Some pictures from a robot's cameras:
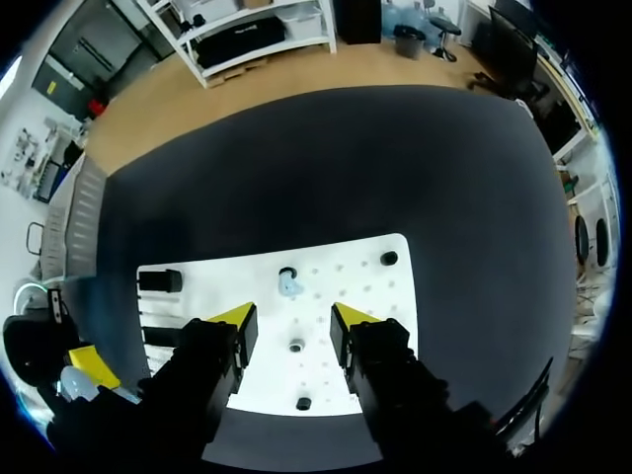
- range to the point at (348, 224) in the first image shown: 17.8 cm.
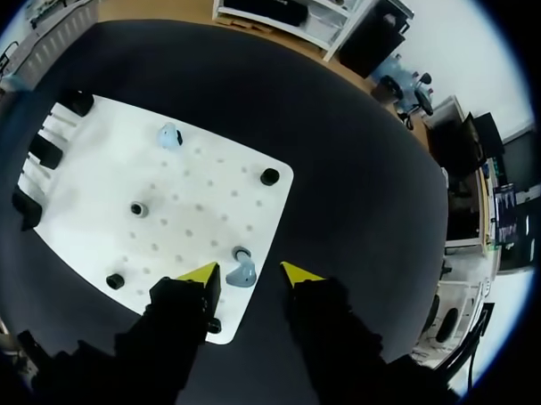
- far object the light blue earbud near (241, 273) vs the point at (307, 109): The point at (307, 109).
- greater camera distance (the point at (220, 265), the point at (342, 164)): The point at (342, 164).
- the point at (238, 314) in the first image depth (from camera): 10.2 cm.
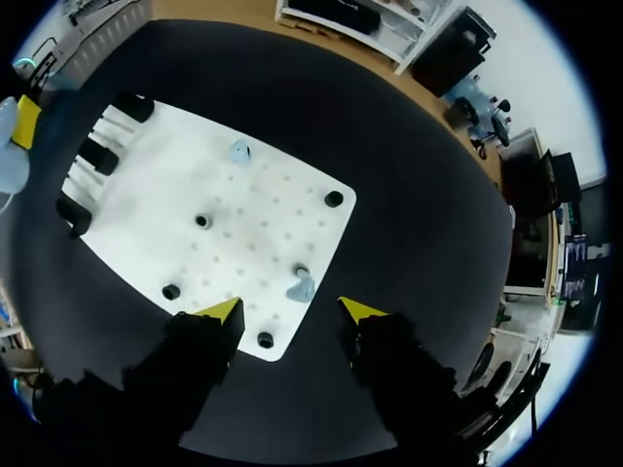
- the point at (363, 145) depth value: 18.8 cm.
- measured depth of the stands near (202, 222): 13.8 cm.
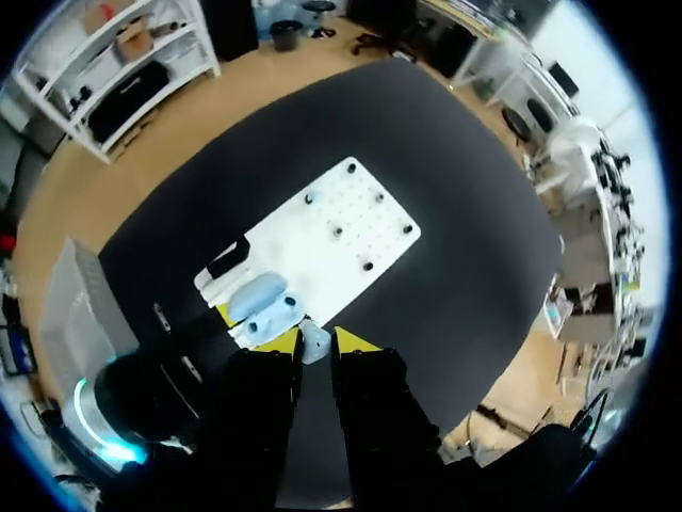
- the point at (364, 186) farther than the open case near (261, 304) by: 16.9 cm.
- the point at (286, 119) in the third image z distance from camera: 17.5 cm.
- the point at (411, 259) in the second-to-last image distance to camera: 18.5 cm.
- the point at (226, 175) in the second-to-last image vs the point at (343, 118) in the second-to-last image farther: The point at (343, 118) in the second-to-last image.
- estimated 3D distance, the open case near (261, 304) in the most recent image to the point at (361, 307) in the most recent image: 17.3 cm.
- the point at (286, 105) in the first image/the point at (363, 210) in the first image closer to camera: The point at (363, 210) in the first image.
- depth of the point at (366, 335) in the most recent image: 28.3 cm.
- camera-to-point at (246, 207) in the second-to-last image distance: 15.4 cm.
